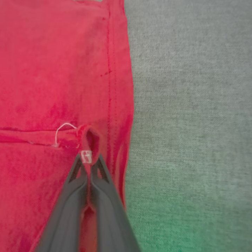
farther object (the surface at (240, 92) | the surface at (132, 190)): The surface at (240, 92).
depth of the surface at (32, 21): 14.2 cm.
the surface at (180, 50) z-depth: 14.6 cm.
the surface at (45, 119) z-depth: 11.6 cm.
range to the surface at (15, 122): 11.6 cm.
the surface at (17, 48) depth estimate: 13.5 cm.
